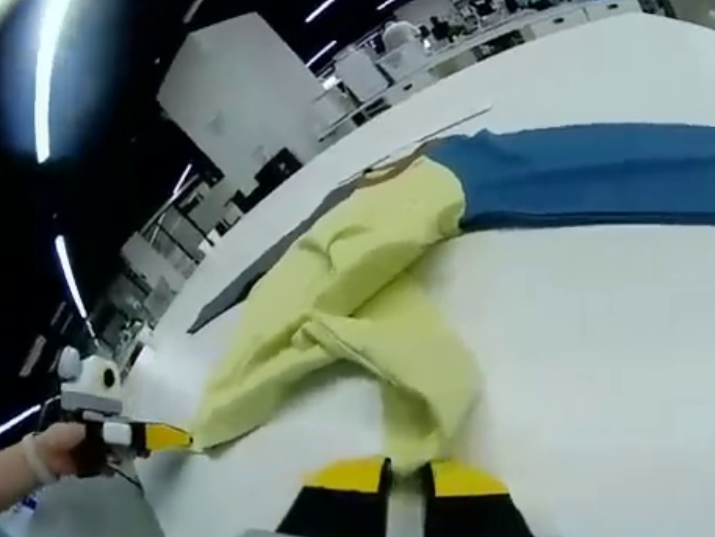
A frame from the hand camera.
Input: Which is nearer in depth, the spot at pixel (266, 266) or the spot at pixel (481, 367)?
Output: spot at pixel (481, 367)
Input: I need to know which of the spot at pixel (330, 140) and the spot at pixel (201, 298) is farther from the camera.
Output: spot at pixel (330, 140)
Input: How far away does the spot at pixel (257, 248) sit from the point where this was shot in cm? Leave out the unit.
Output: 69.7
Input: From the camera, how far is the spot at pixel (246, 61) in cm? Leave out the unit.
Output: 272.3
